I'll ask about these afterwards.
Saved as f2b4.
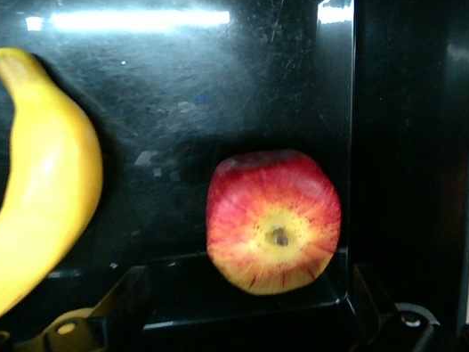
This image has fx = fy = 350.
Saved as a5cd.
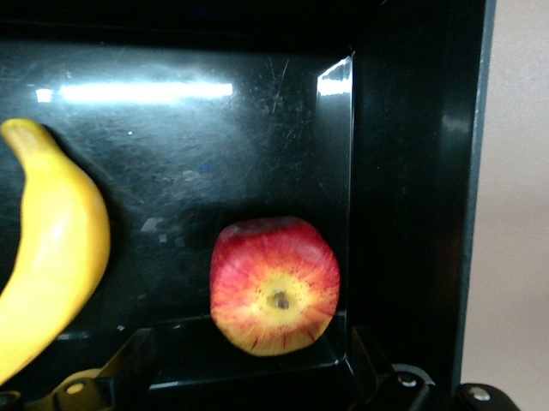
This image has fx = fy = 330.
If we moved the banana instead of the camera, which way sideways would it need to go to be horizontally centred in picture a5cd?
Right

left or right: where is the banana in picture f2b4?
Left

